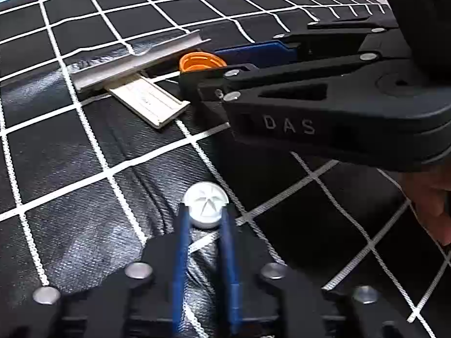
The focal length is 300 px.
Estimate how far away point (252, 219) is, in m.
0.138
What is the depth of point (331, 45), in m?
0.148
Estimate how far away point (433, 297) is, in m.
0.117
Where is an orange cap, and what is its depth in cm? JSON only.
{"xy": [197, 60], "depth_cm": 18.7}
